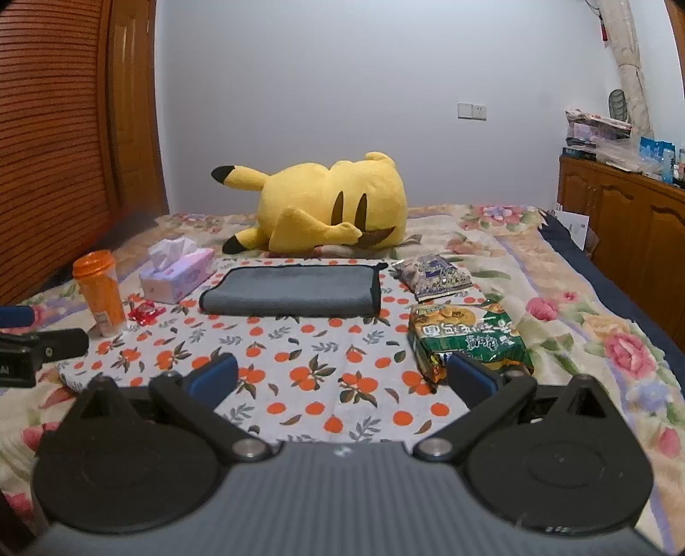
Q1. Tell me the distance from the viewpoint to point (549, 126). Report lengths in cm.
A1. About 140.1 cm from the camera.

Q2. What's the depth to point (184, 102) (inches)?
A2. Roughly 62.8 in.

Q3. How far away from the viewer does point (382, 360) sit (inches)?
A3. I'd estimate 14.9 in.

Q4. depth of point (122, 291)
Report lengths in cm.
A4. Estimated at 56.4 cm.

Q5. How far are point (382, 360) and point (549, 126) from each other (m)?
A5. About 1.836 m apart.

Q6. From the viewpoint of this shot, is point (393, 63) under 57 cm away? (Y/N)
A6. N

